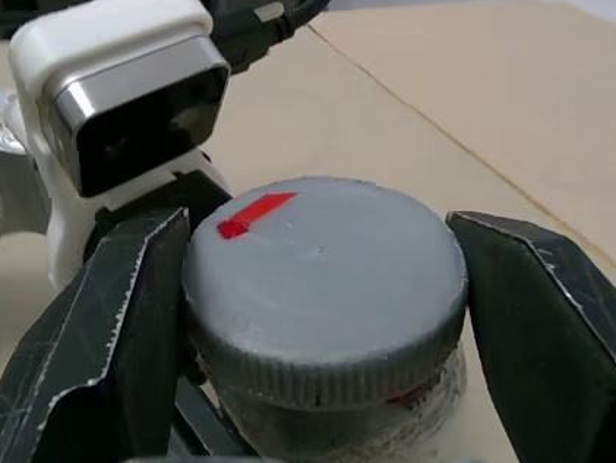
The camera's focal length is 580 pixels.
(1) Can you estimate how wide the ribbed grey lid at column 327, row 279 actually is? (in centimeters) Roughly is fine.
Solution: 4 cm
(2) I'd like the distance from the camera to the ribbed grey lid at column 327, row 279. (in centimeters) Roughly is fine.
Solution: 9 cm
